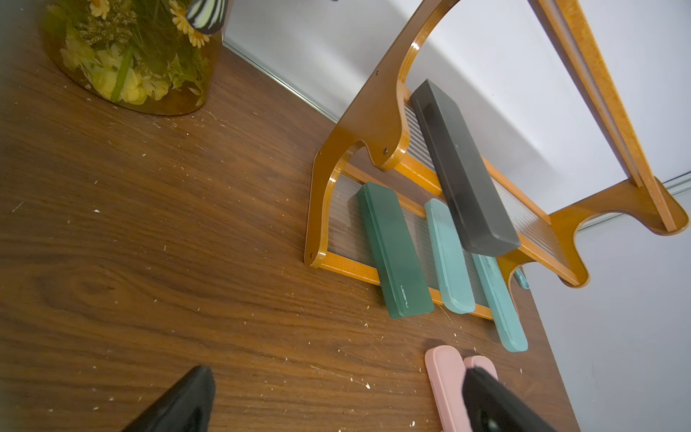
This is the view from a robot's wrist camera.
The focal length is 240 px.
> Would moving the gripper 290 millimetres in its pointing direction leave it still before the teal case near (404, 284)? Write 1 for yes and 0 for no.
0
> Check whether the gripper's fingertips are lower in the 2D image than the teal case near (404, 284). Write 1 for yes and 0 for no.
1
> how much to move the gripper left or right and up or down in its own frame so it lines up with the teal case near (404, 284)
79 millimetres to the right and 116 millimetres down
